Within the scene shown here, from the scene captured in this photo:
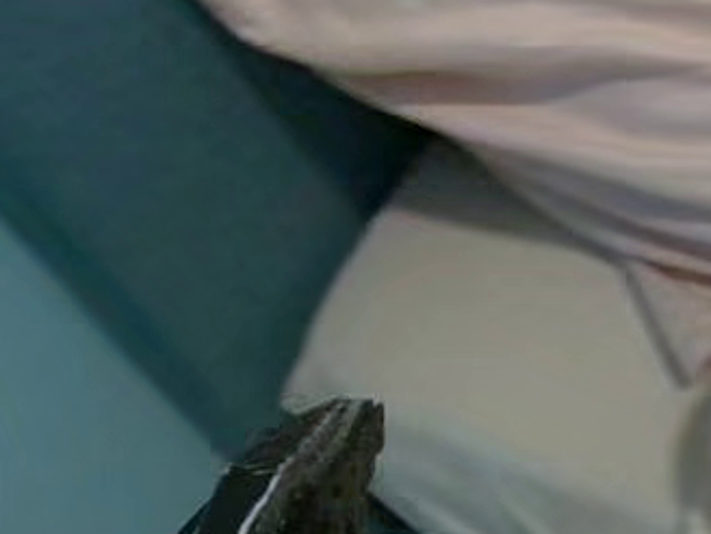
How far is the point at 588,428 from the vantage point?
0.390 m

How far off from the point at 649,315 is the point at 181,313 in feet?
0.811

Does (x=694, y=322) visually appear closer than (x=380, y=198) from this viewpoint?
Yes

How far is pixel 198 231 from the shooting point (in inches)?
18.96

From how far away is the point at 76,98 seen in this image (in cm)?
42.3

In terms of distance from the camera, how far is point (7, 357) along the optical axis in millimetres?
522

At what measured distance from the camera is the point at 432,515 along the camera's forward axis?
46.4cm

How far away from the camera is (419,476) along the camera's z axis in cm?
45.0

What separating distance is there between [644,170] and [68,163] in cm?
26.3

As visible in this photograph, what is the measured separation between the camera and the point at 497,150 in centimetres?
41.5

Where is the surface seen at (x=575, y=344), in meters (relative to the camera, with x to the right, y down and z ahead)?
(0.107, 0.038, 0.419)

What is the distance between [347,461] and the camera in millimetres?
102

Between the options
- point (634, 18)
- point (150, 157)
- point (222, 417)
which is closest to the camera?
point (634, 18)

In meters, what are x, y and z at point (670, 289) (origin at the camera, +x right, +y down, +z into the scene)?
(0.149, 0.011, 0.401)

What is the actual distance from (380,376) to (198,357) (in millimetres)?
108

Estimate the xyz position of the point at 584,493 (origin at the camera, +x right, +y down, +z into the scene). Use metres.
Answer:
(0.100, 0.101, 0.375)

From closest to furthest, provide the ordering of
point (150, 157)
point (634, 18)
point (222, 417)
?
point (634, 18) < point (150, 157) < point (222, 417)

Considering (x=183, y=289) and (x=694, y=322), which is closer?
(x=694, y=322)

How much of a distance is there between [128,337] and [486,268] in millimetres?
208

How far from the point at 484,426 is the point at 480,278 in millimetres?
89

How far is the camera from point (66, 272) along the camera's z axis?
492mm

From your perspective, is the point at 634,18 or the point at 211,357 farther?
the point at 211,357

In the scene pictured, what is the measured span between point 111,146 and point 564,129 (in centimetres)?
21.3
